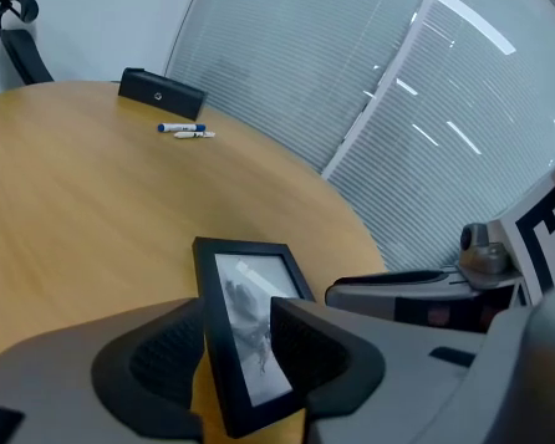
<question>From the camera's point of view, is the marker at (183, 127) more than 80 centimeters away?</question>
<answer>No</answer>
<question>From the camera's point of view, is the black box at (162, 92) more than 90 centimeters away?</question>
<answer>No</answer>
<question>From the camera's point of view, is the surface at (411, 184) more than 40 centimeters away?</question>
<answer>Yes</answer>
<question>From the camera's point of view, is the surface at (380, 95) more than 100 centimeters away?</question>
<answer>No</answer>
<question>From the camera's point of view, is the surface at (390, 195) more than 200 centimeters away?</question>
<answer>No</answer>
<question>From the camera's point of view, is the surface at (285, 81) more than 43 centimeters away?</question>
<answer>Yes</answer>
